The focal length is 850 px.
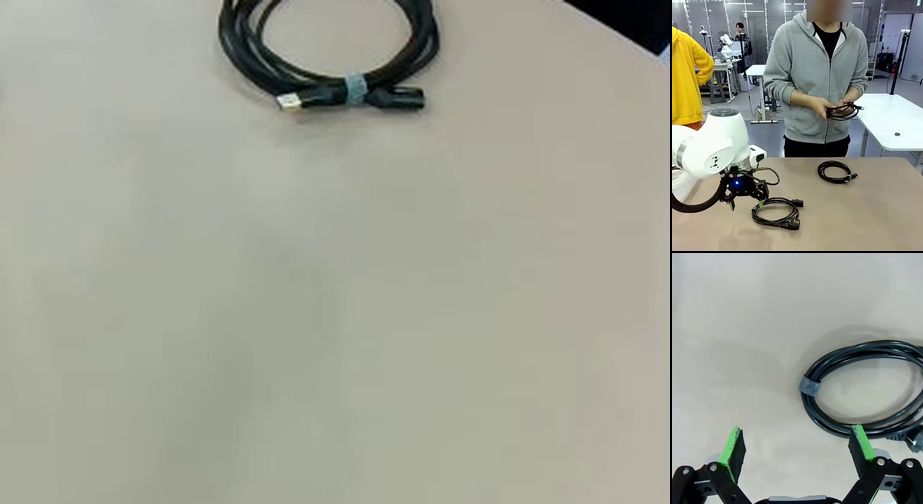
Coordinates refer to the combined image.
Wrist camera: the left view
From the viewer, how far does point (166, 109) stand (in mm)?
558

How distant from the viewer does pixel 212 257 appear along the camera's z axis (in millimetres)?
502

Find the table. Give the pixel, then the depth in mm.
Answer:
[308,357], 470 mm

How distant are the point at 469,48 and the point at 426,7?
0.04 m

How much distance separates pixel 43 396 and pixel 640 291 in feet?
1.17

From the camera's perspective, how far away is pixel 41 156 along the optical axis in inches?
21.24

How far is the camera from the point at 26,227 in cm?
51.2

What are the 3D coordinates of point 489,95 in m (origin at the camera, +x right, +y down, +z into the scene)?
(0.106, -0.107, 0.567)

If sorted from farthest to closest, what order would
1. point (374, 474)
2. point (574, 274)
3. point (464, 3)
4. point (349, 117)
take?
point (464, 3) → point (349, 117) → point (574, 274) → point (374, 474)

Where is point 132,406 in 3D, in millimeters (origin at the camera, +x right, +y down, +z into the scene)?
(-111, 84, 454)

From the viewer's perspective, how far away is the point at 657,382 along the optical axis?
0.47 m

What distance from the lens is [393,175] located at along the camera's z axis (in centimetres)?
53.2

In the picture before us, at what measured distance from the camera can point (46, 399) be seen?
45.5 centimetres

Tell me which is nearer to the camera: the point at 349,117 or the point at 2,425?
the point at 2,425

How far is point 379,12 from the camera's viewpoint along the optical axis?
0.60m

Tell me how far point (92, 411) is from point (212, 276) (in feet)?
0.34

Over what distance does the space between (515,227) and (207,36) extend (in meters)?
0.26

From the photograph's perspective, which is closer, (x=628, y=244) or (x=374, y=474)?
(x=374, y=474)
